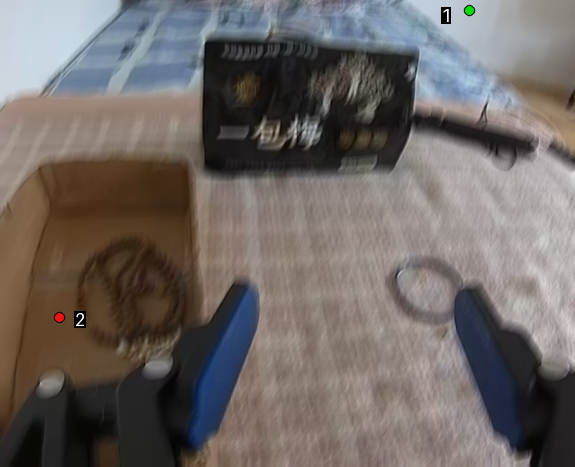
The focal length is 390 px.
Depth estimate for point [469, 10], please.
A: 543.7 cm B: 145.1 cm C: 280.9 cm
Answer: B
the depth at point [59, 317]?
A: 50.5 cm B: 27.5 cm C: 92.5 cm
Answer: B
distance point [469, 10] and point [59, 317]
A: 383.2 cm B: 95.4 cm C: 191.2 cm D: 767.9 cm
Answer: C
